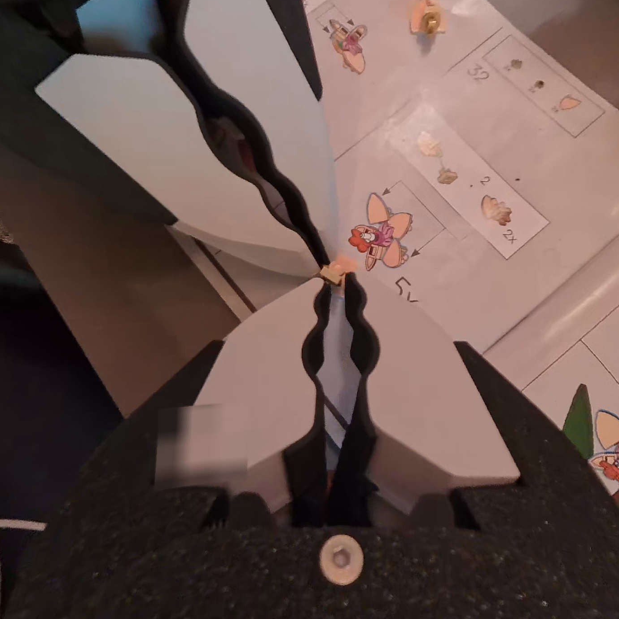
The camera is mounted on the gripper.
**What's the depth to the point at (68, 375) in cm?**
23.3

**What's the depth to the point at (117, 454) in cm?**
7.1

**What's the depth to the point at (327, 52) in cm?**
16.5

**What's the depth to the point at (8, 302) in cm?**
26.4

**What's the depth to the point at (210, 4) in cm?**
9.7

